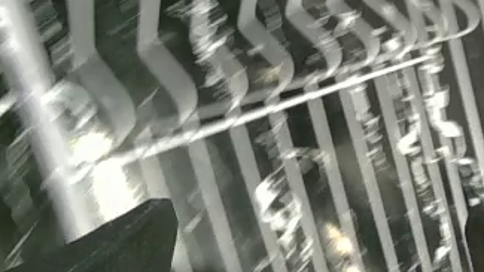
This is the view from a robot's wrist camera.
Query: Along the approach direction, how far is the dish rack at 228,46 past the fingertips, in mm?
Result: 222 millimetres
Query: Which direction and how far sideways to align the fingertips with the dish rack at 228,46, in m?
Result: 0.067 metres left
